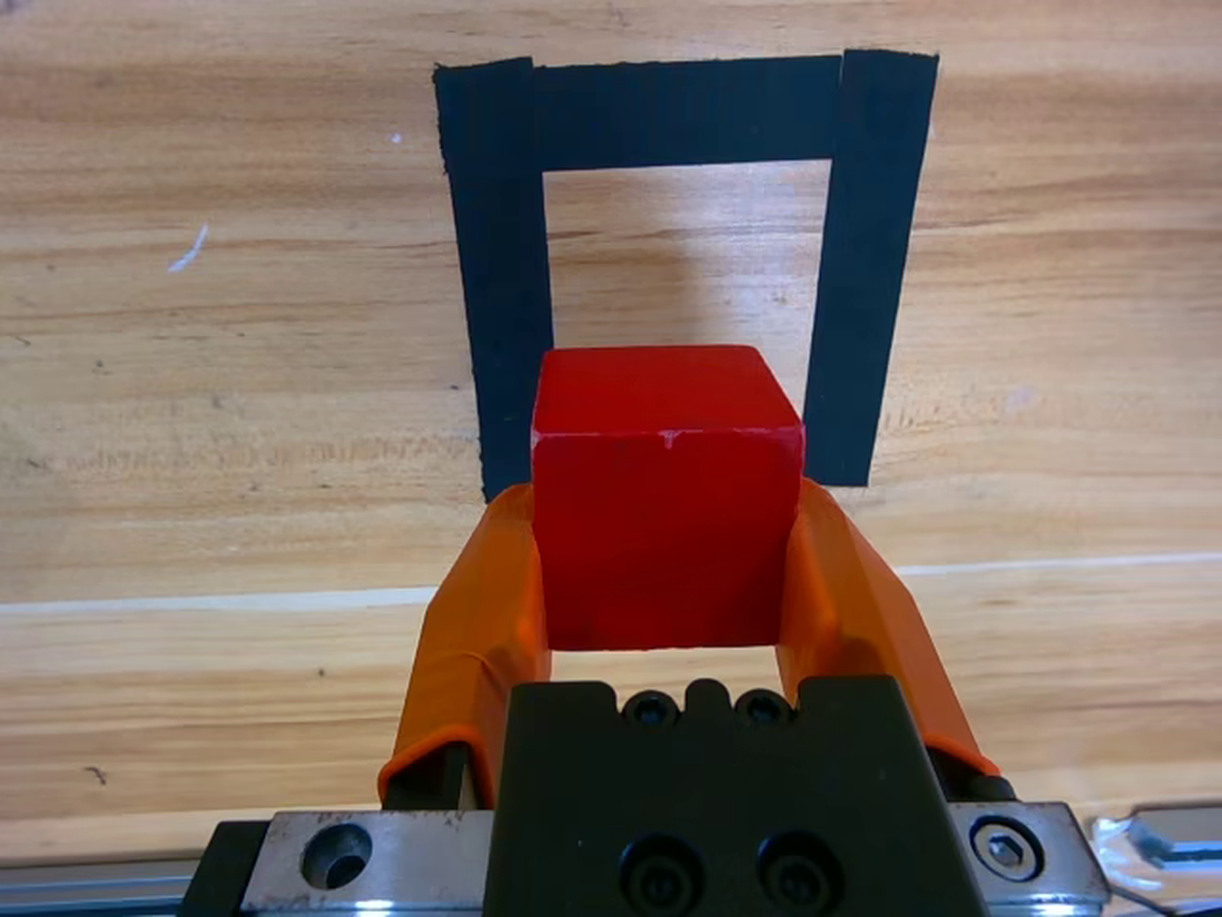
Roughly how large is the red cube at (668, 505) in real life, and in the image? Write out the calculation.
Real size: about 5.1 cm
Edges: (668, 348), (668, 646)
Size in the image = 646 - 348 = 298 px
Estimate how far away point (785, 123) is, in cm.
15.7
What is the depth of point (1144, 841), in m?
0.272
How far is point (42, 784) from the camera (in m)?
0.246
